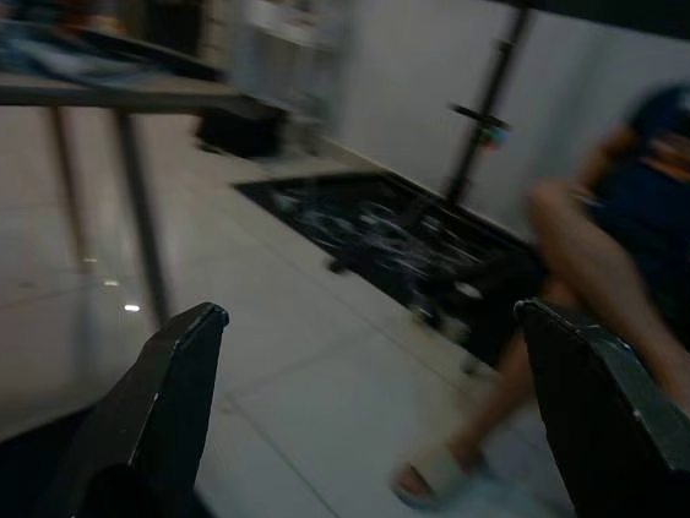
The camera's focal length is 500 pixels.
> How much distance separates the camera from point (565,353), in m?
0.091 m
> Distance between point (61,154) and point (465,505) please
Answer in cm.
119.3 cm
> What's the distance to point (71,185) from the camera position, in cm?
122.1 cm
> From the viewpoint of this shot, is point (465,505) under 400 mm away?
nope
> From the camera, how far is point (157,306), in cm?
94.0 cm
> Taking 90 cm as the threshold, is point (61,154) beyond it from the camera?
yep
